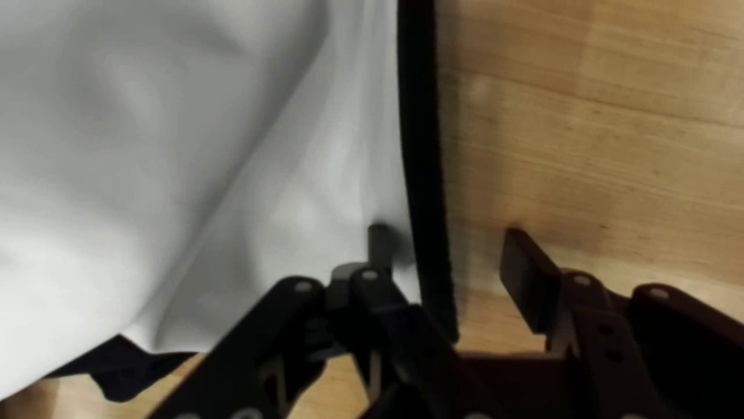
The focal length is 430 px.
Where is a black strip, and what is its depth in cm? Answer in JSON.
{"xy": [417, 28], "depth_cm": 12.8}
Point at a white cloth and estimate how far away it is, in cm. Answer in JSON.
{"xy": [202, 163], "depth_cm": 14.2}
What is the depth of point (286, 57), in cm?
13.4
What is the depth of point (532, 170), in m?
0.155
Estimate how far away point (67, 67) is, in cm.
13.0
